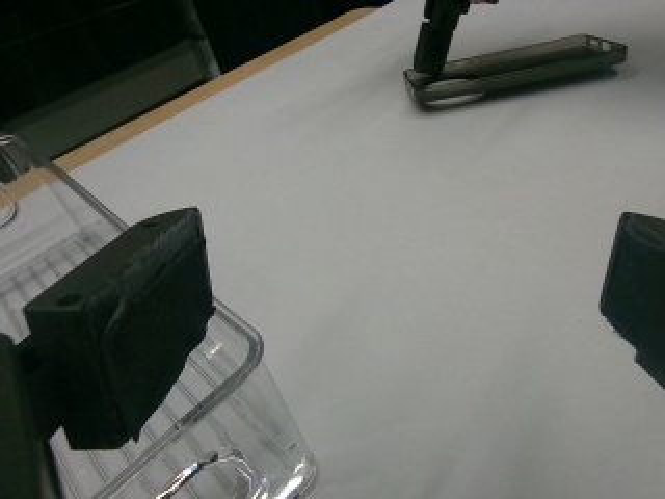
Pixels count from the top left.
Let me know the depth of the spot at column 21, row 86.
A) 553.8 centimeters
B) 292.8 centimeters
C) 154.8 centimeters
C
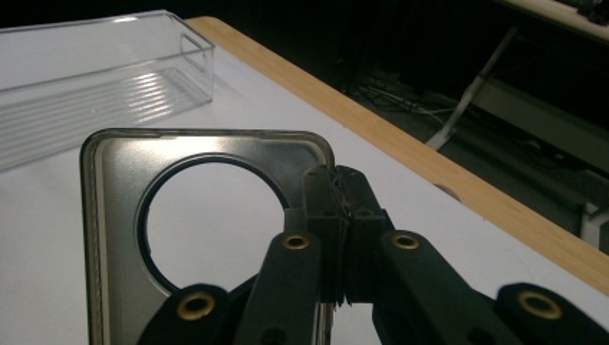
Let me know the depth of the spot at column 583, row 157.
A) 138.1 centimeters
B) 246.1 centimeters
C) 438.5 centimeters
A
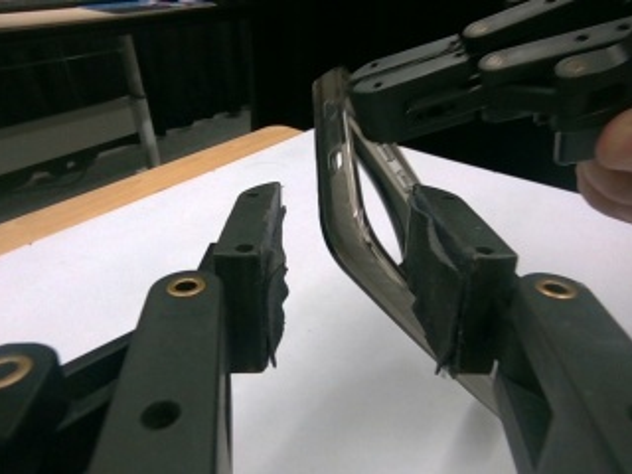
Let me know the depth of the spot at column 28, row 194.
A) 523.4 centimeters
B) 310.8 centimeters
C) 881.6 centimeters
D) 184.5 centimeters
D
